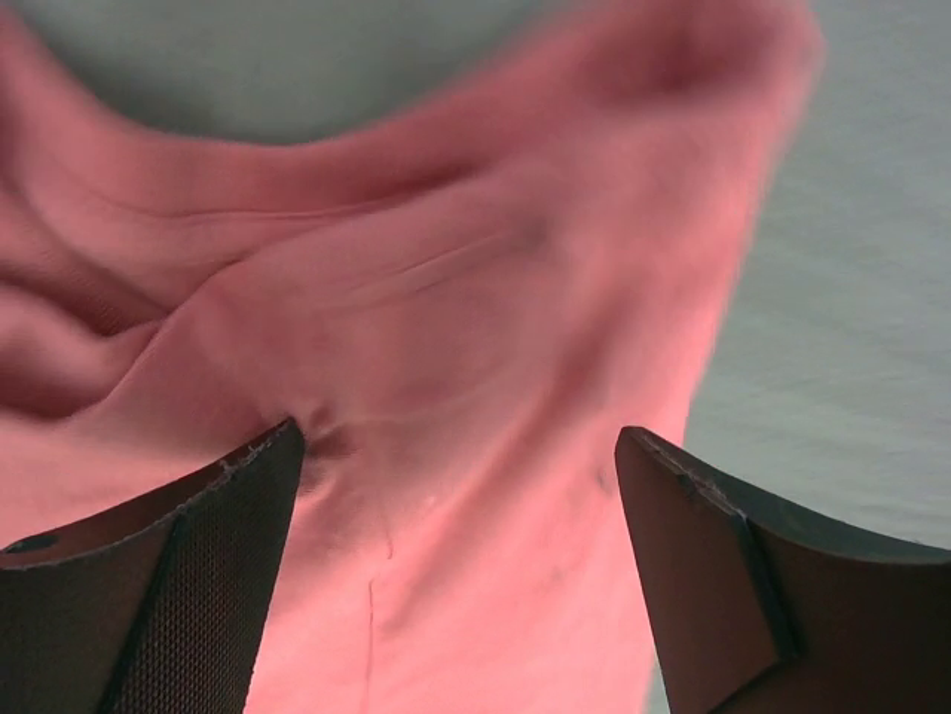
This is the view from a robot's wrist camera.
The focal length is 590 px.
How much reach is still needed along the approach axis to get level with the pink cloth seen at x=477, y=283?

1in.

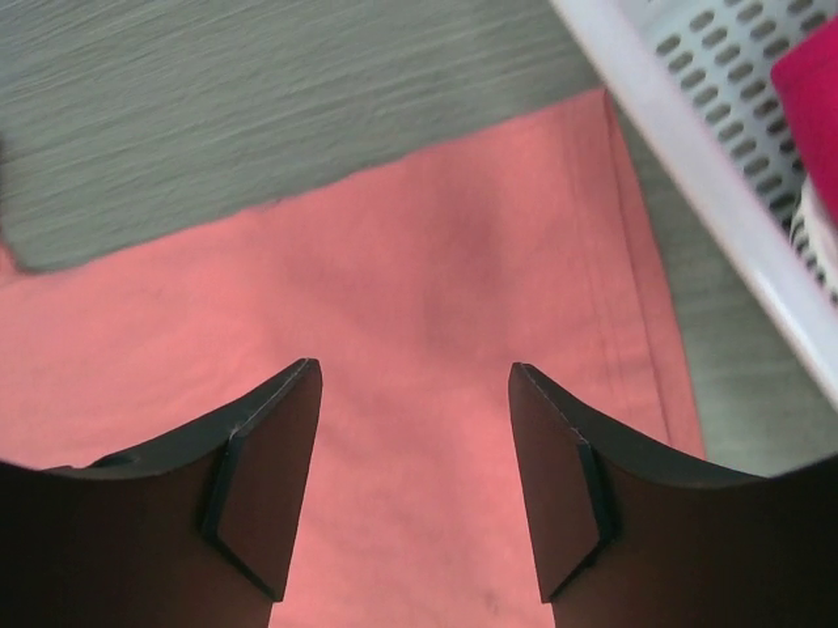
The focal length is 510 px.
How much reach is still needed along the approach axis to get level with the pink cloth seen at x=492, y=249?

4in.

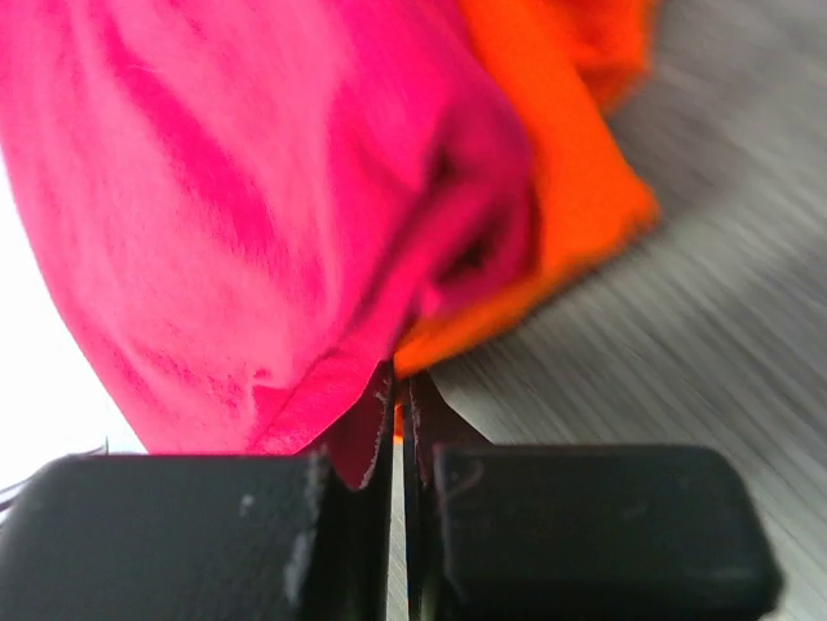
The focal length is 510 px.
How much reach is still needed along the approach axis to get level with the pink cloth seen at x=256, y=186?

1in.

